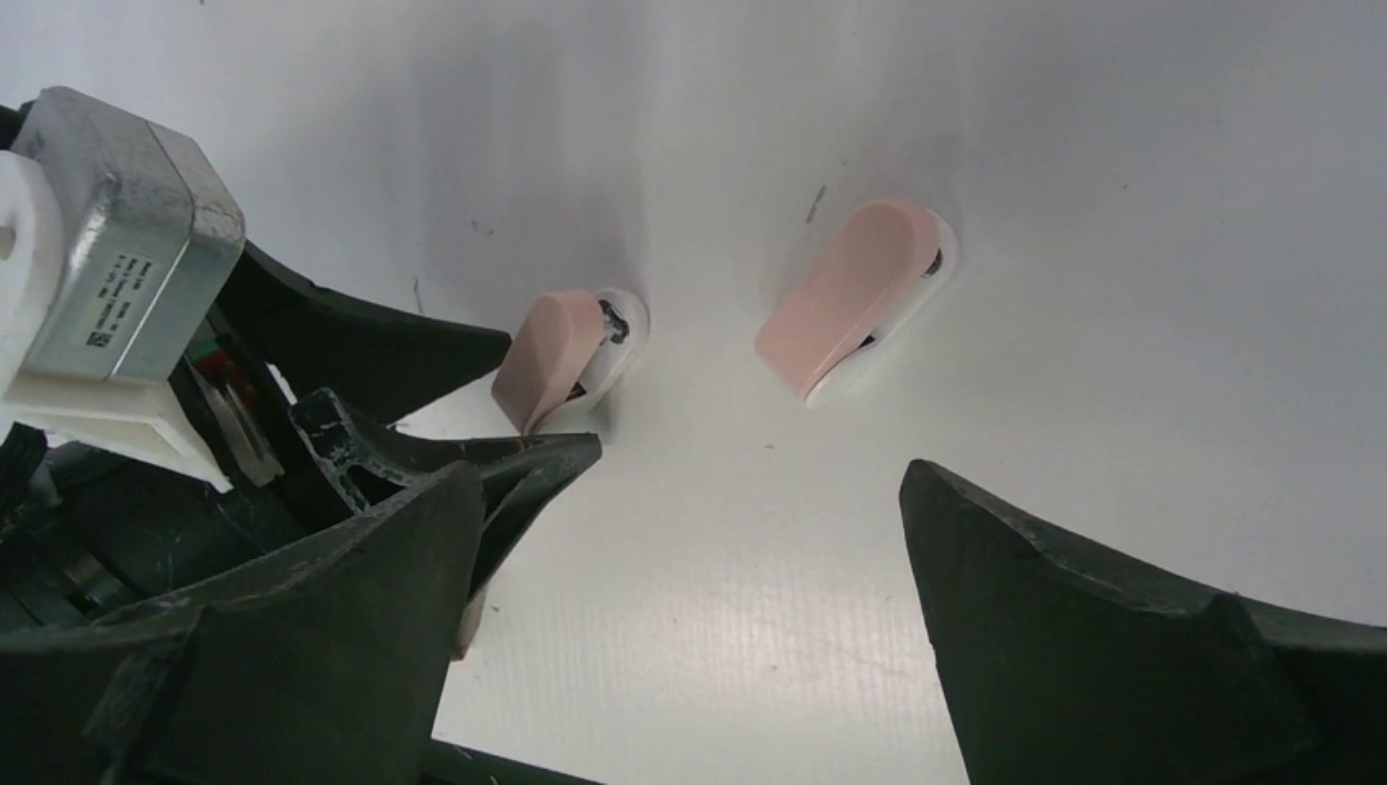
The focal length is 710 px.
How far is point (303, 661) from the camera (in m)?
0.080
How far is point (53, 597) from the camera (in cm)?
16.0
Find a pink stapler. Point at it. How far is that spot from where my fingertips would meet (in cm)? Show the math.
Where the fingertips would meet: pixel (690, 474), depth ~ 14.9 cm
Pink stapler: pixel (888, 262), depth ~ 18.0 cm
Forward = object depth - fingertip depth = 18.0 - 14.9 = 3.1 cm
Right of the fingertips ~ 5.0 cm
Down from the fingertips ~ -5.1 cm
Total distance = sqrt(forward**2 + right**2 + down**2) = sqrt(3.1**2 + 5.0**2 + (-5.1)**2) = 7.8 cm
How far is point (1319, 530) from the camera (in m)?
0.171
